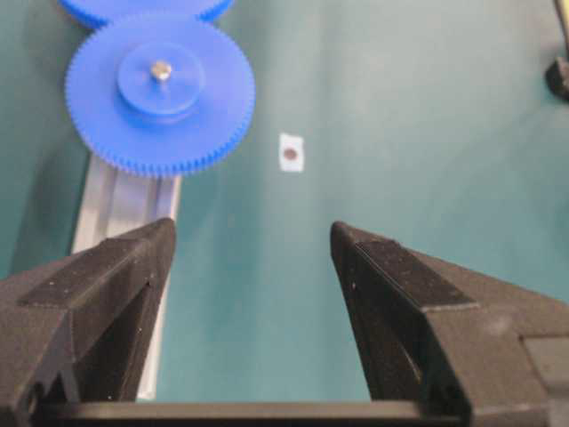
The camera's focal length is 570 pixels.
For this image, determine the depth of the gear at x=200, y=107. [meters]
About 0.372 m
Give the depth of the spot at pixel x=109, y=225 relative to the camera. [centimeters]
About 37.0 cm
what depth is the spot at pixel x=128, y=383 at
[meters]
About 0.127 m
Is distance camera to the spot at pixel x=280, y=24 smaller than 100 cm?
Yes
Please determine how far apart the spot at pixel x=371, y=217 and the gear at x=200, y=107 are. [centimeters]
About 15.4 cm
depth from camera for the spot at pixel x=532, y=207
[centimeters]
About 45.6 cm
